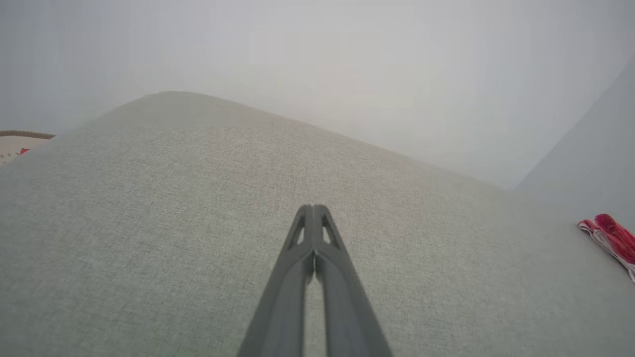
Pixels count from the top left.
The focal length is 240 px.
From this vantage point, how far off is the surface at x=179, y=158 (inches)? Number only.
10.8
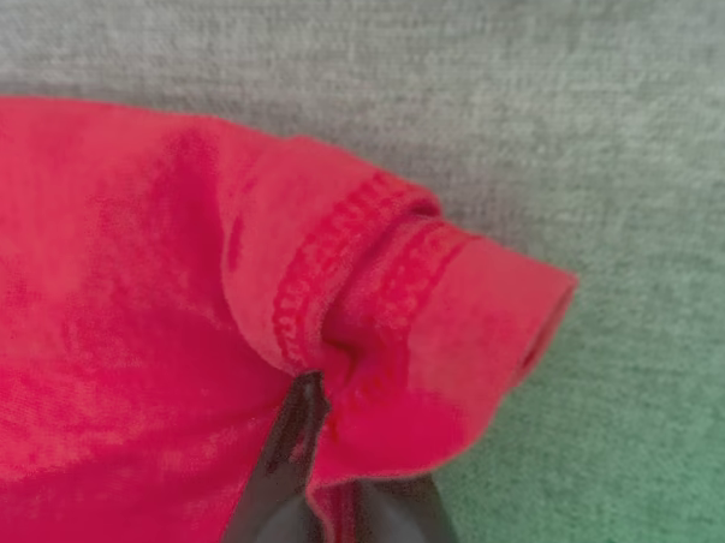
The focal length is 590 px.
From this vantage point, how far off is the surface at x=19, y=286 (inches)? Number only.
3.6
